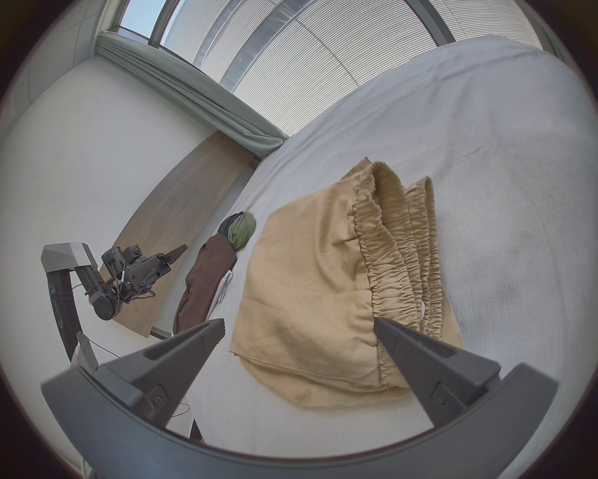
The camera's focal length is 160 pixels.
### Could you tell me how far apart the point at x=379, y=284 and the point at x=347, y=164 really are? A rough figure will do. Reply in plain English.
Taking depth into account, the point at x=379, y=284 and the point at x=347, y=164 are 24 cm apart.

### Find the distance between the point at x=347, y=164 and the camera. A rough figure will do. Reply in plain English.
The point at x=347, y=164 lies at roughly 27 cm from the camera.

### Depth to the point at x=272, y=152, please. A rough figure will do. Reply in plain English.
The point at x=272, y=152 lies at roughly 112 cm from the camera.

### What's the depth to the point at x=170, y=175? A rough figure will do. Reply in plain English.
The camera is separated from the point at x=170, y=175 by 83 cm.

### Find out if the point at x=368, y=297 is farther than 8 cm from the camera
yes

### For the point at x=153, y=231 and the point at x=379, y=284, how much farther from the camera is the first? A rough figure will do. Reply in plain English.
The camera's distance to the point at x=153, y=231 is greater than its distance to the point at x=379, y=284 by 61 cm.

